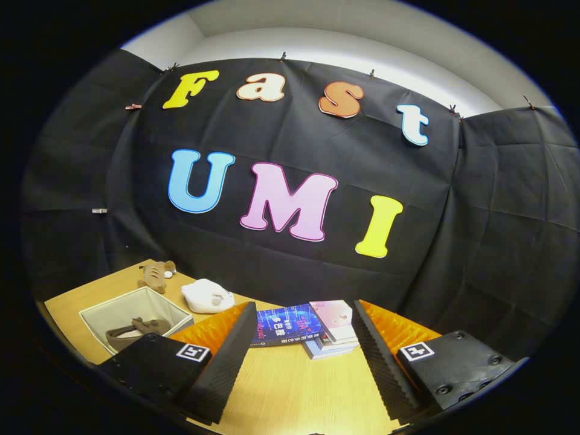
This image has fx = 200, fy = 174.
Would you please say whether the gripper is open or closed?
It's open.
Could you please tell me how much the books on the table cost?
I can't tell what the books cost from this photo.
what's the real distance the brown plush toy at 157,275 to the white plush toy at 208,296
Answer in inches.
About 12.0 inches.
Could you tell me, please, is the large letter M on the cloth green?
No, it isn't.
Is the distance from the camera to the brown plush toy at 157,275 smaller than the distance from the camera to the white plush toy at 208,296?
No
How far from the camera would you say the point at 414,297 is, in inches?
Approximately 32.5 inches.
